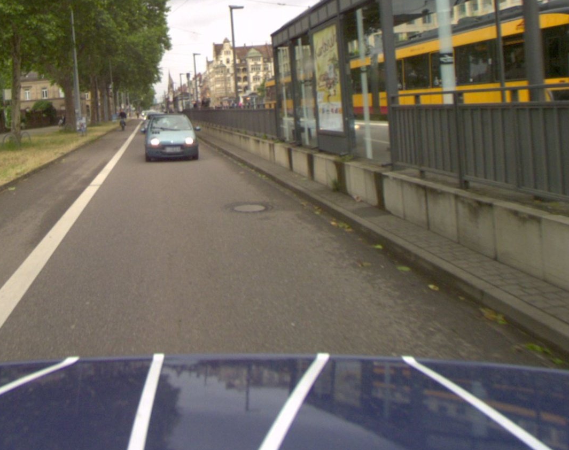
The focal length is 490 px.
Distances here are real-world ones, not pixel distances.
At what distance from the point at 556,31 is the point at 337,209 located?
10.7 m

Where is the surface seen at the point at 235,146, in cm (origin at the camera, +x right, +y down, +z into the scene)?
(-174, -264, 1689)

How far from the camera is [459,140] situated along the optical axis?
5.09 meters

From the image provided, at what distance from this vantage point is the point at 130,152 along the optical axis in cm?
1835

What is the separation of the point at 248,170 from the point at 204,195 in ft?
11.7

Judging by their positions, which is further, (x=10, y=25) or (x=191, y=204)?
(x=10, y=25)

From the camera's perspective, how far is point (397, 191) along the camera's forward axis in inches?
244

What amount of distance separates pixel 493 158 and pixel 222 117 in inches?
655

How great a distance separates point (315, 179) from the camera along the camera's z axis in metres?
8.96

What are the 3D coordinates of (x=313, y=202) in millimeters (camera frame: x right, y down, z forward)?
(362, -367, 8053)

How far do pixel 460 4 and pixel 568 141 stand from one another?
15.0 ft

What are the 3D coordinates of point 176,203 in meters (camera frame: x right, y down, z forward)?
(-1.92, -0.33, 8.44)

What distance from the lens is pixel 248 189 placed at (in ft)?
31.7

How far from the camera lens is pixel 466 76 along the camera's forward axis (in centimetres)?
1848

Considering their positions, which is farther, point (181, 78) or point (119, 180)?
point (181, 78)

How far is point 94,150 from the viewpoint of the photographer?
19.3 meters

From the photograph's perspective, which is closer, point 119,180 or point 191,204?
point 191,204

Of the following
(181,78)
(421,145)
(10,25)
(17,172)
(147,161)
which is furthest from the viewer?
(181,78)

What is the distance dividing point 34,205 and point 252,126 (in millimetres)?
7607

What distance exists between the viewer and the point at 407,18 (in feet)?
29.6

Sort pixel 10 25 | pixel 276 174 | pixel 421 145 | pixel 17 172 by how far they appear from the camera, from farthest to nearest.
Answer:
pixel 10 25 > pixel 17 172 > pixel 276 174 > pixel 421 145

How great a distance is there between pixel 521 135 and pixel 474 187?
806 millimetres

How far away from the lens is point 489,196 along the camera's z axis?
4901mm
